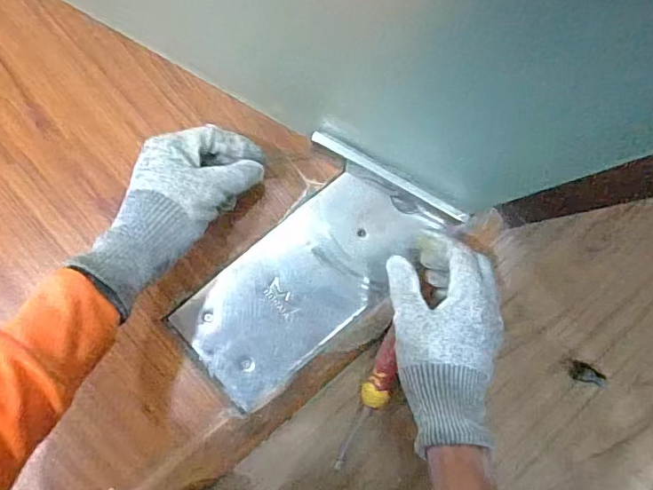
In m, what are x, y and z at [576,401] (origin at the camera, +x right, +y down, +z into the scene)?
(0.261, 0.164, 0.530)

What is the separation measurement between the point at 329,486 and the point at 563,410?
253 millimetres

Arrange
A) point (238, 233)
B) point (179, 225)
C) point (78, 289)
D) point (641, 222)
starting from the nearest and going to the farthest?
point (78, 289) → point (179, 225) → point (238, 233) → point (641, 222)

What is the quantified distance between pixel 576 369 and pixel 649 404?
0.305 feet

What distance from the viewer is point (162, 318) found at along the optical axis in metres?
0.496

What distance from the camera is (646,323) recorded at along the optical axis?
21.86 inches

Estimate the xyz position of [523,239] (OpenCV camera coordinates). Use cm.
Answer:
(21.0, -0.6, 54.0)

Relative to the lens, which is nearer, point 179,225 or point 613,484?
point 179,225

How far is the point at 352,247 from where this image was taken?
51.6 cm

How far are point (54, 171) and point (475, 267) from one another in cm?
40.2

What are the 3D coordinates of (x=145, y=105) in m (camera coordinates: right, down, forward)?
(-0.178, -0.138, 0.514)

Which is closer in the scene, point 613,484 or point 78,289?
point 78,289

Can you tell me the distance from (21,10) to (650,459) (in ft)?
2.577

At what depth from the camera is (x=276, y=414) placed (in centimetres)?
50.8

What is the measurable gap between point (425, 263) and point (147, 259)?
241 millimetres

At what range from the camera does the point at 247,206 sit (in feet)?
1.662

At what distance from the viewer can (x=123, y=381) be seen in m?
0.491

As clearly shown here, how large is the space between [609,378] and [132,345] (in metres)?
0.488

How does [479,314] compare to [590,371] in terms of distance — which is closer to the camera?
[479,314]

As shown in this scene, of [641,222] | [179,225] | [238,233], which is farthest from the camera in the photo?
[641,222]

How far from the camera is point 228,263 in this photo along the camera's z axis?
0.503m

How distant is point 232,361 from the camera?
50.3 cm

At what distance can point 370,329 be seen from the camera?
51.4 cm
